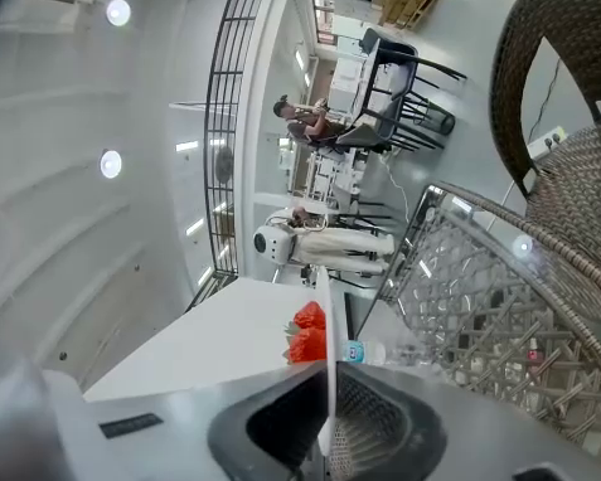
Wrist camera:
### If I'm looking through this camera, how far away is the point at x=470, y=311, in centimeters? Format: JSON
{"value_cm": 19.4}

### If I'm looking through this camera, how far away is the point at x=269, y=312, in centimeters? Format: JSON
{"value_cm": 246.6}

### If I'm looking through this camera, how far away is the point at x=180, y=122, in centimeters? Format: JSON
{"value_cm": 443.3}

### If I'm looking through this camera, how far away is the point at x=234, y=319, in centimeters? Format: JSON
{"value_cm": 229.3}

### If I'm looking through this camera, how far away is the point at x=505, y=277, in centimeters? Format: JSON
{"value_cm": 14.7}

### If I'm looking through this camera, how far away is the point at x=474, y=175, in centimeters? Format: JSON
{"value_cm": 82.2}

